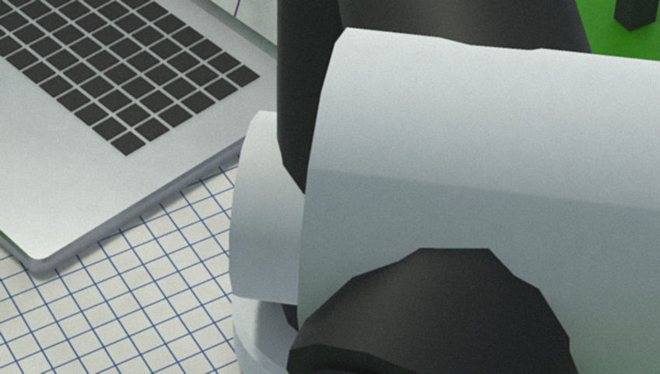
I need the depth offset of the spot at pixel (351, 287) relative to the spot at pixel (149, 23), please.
-64.3 centimetres.
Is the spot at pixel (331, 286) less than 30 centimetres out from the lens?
No.
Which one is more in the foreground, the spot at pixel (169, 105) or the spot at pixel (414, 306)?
The spot at pixel (414, 306).
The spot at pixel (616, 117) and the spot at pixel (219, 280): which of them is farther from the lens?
The spot at pixel (219, 280).
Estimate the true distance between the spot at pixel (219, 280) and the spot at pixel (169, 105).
14.7 centimetres.
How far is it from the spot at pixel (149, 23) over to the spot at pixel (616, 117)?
68.1 centimetres.
